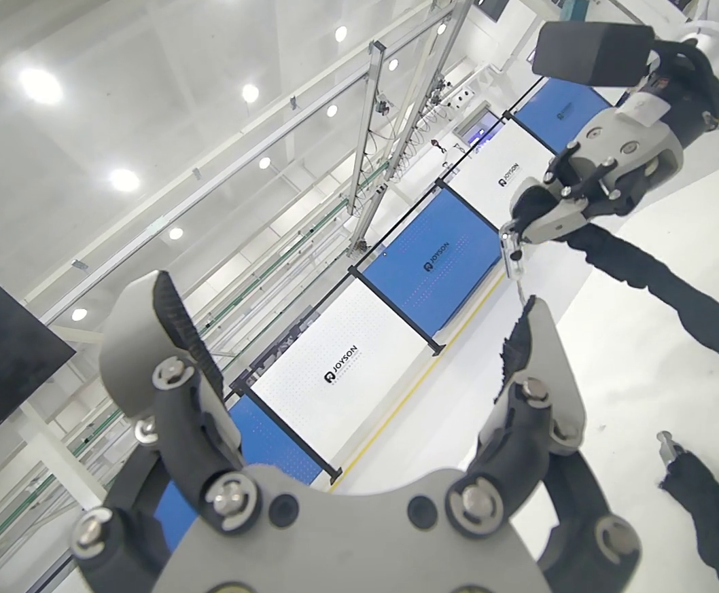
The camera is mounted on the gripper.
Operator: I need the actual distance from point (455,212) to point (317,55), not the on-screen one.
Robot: 4.27 metres
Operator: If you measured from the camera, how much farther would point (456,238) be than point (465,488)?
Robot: 2.80 metres
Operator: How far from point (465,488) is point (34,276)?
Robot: 5.97 metres
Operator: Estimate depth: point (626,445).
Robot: 0.30 metres
